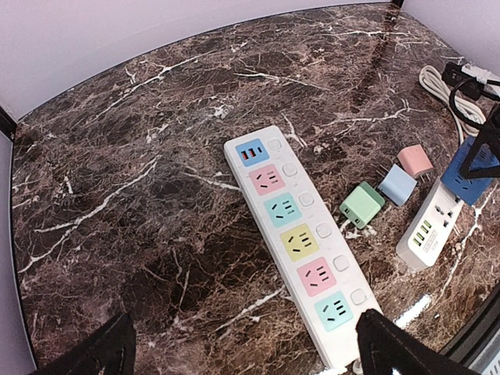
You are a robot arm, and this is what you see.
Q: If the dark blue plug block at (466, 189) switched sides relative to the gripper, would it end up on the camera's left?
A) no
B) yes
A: B
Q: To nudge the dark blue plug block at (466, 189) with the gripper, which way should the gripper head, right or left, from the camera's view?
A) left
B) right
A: B
